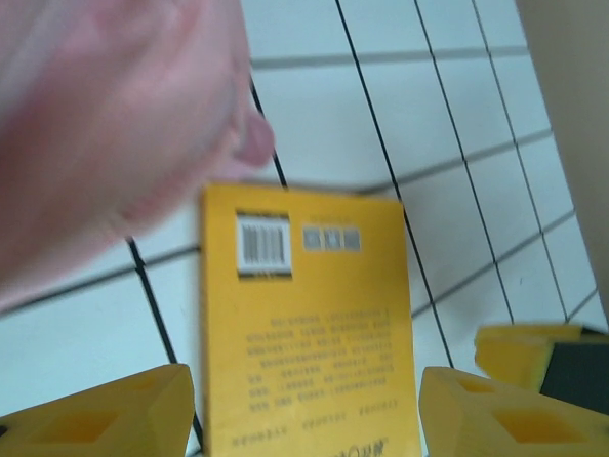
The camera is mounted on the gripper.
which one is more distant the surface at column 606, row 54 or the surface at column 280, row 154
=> The surface at column 606, row 54
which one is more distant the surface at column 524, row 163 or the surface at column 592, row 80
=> The surface at column 592, row 80
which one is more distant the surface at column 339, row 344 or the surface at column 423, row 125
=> The surface at column 423, row 125
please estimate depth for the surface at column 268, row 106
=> ~26.2 cm
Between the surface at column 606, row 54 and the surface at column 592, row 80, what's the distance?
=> ~3.0 cm
